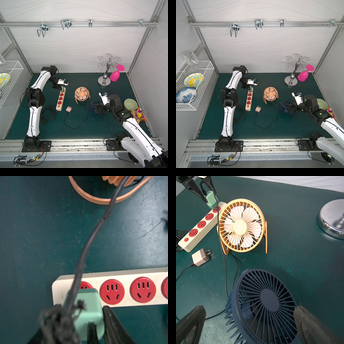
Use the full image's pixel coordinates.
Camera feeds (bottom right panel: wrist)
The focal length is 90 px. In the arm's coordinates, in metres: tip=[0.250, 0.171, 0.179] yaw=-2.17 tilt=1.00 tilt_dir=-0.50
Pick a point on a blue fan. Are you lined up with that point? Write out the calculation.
Blue fan: pixel (264, 303)
Going straight down, the gripper lands at: (253, 314)
Gap right in the image ≈ 0.019 m
Gap up in the image ≈ 0.014 m
Image right, in the arm's axes = (cos(yaw), sin(yaw)) = (cos(-2.17), sin(-2.17)) = (-0.564, -0.826)
Image up, in the arm's axes = (-sin(yaw), cos(yaw)) = (0.826, -0.564)
Move = gap right × image right + gap up × image up = 0.019 × (-0.564, -0.826) + 0.014 × (0.826, -0.564) = (0.001, -0.024) m
Target = tip + move = (0.250, 0.171) + (0.001, -0.024) = (0.251, 0.147) m
Distance to move = √(0.001² + (-0.024)²) = 0.024 m
Lined up (within 0.02 m)? 0.024 ≥ 0.02, so no
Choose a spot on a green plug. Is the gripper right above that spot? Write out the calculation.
Green plug: pixel (211, 200)
Going straight down, the gripper lands at: (253, 314)
Gap right in the image ≈ -0.150 m
Gap up in the image ≈ 0.354 m
Image right, in the arm's axes = (cos(yaw), sin(yaw)) = (cos(-2.17), sin(-2.17)) = (-0.564, -0.826)
Image up, in the arm's axes = (-sin(yaw), cos(yaw)) = (0.826, -0.564)
Move = gap right × image right + gap up × image up = -0.150 × (-0.564, -0.826) + 0.354 × (0.826, -0.564) = (0.377, -0.076) m
Target = tip + move = (0.250, 0.171) + (0.377, -0.076) = (0.627, 0.095) m
Distance to move = √(0.377² + (-0.076)²) = 0.385 m
Lined up (within 0.02 m)? 0.385 ≥ 0.02, so no
